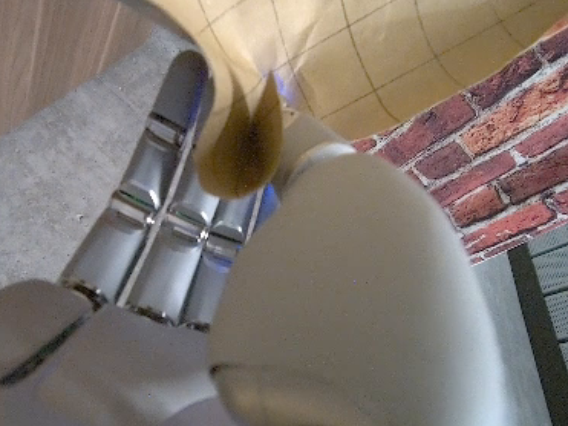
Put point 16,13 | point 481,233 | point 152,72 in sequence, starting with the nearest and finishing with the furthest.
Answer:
1. point 16,13
2. point 152,72
3. point 481,233

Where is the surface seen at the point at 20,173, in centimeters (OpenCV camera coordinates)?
(-35.8, -5.0, 41.9)

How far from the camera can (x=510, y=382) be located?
113.0cm

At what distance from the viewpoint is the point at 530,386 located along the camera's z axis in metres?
1.205

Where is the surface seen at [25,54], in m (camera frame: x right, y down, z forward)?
(-0.298, -0.168, 0.367)

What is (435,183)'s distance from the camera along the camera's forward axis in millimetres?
757

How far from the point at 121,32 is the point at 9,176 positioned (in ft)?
0.970

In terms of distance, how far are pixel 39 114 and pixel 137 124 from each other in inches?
6.15

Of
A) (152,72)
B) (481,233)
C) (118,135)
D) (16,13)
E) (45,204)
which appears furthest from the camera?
(481,233)

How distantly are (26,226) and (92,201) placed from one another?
0.095 m

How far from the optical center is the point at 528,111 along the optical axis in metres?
0.647

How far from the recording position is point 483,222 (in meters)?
0.781

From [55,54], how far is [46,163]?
0.134 m

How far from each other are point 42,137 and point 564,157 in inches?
33.68

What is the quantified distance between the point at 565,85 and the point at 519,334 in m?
1.044

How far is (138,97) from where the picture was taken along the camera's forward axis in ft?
2.052

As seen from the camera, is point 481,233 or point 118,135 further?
point 481,233

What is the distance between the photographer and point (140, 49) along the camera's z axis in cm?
68.8

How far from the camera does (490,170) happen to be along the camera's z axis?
719 millimetres

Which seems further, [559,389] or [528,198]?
[559,389]

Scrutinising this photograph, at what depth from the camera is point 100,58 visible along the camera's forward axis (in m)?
0.550

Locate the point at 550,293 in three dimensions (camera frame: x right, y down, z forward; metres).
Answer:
(1.007, 0.298, 1.469)

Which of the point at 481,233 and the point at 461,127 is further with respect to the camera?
the point at 481,233
